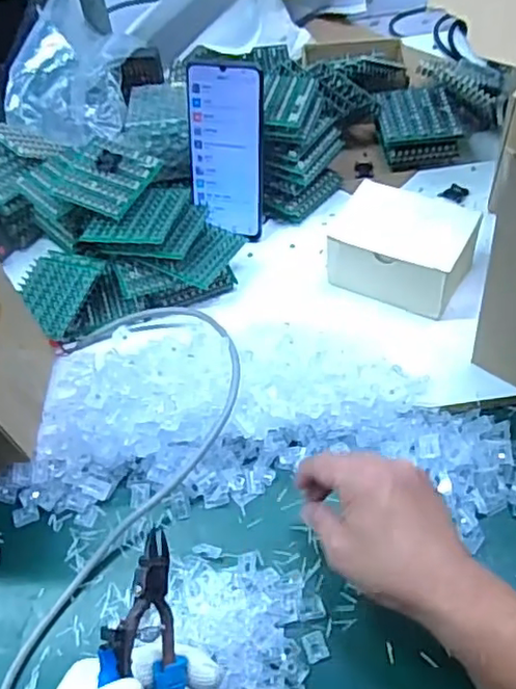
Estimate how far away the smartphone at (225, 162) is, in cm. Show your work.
Opposite edges: (226, 61), (226, 231)
Physical span across the view ≈ 17.0 cm
Span in the image = 231 - 61 = 170 px
Focal length ≈ 640 px
Distance = focal length * physical span / span in the image = 640 * 17.0 / 170 = 64.0 cm
